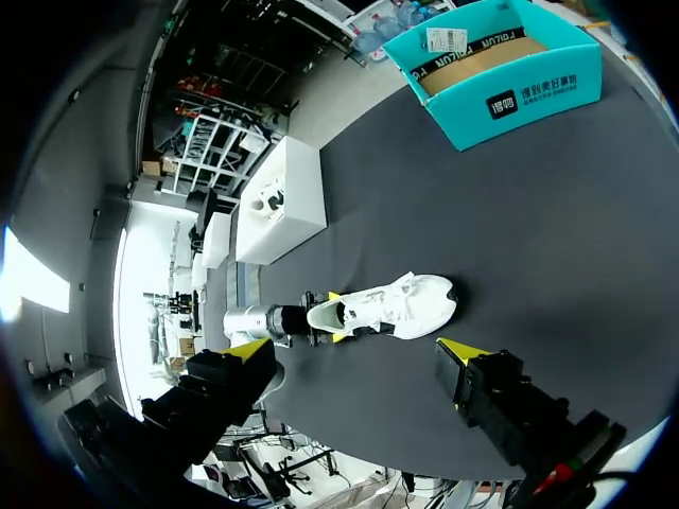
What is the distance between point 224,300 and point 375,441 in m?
1.334

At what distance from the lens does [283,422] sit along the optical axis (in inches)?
28.07

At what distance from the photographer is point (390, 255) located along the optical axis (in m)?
0.464

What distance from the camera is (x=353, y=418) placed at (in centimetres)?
47.5

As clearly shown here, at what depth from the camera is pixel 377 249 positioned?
0.491 metres

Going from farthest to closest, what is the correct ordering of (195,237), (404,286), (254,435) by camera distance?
1. (195,237)
2. (254,435)
3. (404,286)

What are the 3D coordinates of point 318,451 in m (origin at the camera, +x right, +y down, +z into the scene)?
(-0.374, 1.936, 1.629)

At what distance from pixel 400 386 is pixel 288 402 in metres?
0.526

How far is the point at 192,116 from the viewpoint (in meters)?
1.947

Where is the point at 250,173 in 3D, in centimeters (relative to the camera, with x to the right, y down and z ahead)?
(-197.8, -165.7, 365.3)

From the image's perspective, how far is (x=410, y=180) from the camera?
1.471ft

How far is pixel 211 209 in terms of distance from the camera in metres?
2.953

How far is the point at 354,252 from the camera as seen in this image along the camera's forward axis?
0.535 meters

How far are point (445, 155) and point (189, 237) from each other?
4.698 meters

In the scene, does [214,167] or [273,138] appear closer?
[273,138]

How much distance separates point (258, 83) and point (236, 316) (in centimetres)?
524.0

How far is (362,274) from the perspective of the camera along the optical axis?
1.678 ft

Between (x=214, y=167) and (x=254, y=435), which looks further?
(x=214, y=167)

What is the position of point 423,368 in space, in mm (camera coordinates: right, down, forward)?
(131, 206, 378)

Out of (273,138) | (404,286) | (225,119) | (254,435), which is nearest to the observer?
(404,286)

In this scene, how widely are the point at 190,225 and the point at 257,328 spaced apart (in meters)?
4.576

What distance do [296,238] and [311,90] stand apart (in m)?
3.179

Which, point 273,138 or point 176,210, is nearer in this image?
point 273,138
